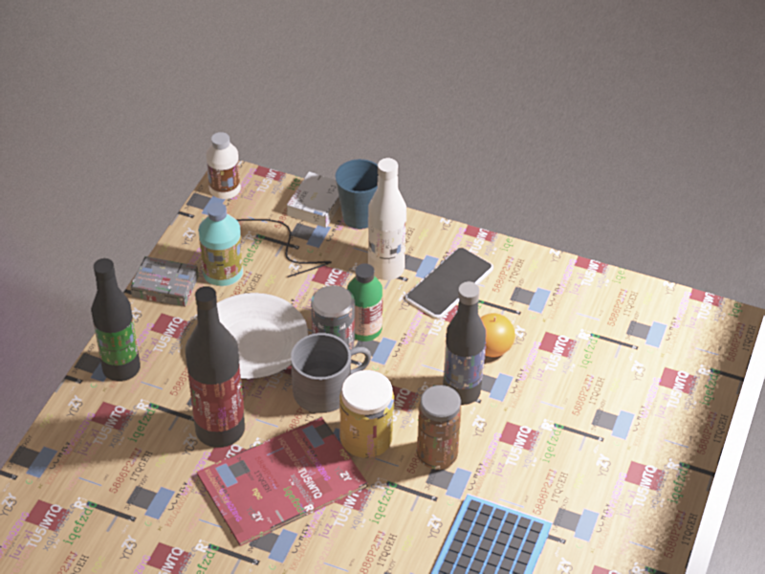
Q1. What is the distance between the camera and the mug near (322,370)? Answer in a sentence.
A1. From where the picture was taken, the mug near (322,370) is about 2.4m away.

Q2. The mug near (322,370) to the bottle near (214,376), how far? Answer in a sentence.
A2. A string stretched from the mug near (322,370) to the bottle near (214,376) would measure 0.3m.

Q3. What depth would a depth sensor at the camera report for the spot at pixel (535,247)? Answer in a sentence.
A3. The camera sees the spot at pixel (535,247) at a depth of 2.6m.

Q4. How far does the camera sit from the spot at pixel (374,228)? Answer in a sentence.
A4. The z-distance from the camera to the spot at pixel (374,228) is 2.5m.

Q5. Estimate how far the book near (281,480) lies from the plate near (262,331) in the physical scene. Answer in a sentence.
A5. Measured in 3D, the distance from the plate near (262,331) to the book near (281,480) is 0.3m.

